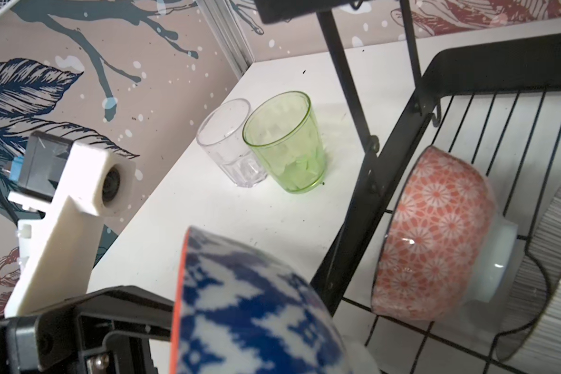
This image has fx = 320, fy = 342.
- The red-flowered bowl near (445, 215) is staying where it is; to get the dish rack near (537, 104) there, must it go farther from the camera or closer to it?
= closer
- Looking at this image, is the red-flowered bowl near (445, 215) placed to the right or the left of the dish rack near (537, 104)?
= left
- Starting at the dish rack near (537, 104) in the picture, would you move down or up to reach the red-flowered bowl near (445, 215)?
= down
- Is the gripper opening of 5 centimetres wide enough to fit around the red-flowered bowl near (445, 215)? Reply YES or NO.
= NO
